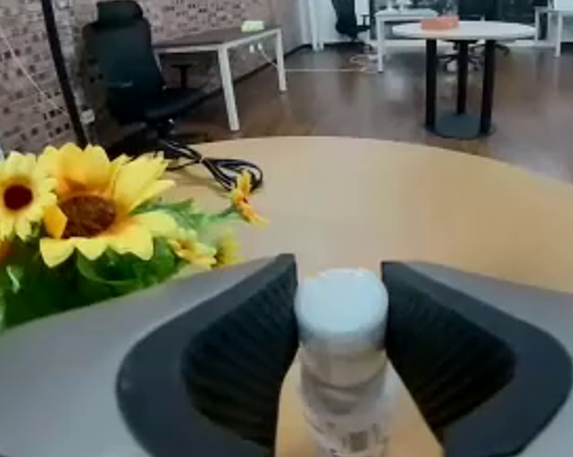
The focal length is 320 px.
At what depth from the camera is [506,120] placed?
2.065m

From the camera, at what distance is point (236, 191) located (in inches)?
6.82

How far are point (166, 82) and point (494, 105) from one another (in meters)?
2.980

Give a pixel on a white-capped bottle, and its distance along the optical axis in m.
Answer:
[343, 374], 0.120 m

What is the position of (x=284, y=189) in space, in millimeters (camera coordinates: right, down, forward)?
(-3, -49, 421)

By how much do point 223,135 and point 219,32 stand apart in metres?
1.066

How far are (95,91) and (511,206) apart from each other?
2.575 meters

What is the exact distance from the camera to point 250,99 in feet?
10.518

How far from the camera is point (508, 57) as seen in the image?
11.581ft

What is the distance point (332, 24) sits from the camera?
16.008 feet

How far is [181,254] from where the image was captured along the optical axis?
0.598 ft

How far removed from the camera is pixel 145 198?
16.7cm

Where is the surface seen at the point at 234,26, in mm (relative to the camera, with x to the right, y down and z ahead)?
(-727, -2391, 3331)

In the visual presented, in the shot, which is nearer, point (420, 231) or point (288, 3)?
point (420, 231)

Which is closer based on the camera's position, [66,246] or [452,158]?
[66,246]

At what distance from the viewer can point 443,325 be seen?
0.276 ft

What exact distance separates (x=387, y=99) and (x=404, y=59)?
73.72 inches

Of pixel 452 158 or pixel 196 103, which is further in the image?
pixel 196 103
